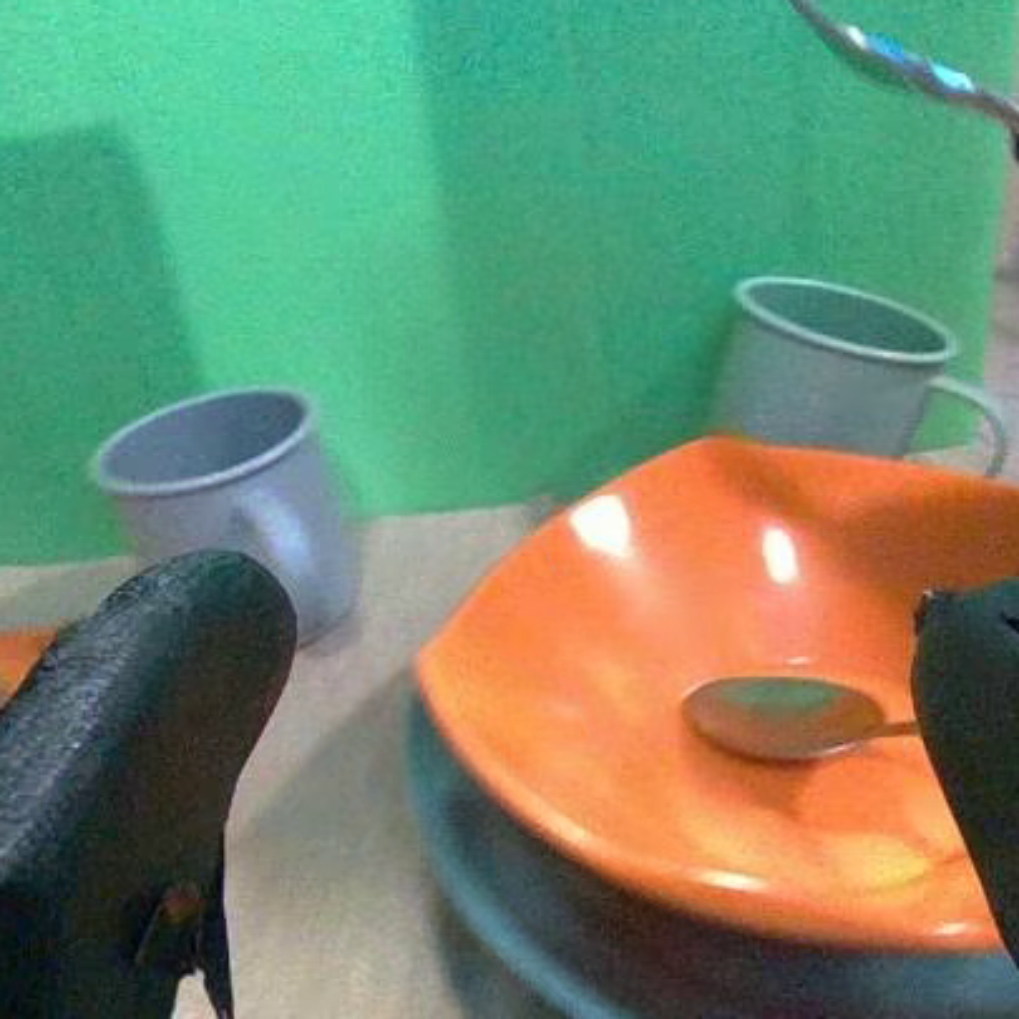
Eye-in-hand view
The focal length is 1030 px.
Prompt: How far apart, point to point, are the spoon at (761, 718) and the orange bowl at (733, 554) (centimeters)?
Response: 5.7 cm.

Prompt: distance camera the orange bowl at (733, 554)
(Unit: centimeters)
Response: 33.5 cm.

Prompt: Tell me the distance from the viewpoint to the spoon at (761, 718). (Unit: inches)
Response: 12.1 in.

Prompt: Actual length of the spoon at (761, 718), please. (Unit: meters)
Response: 0.057 m.

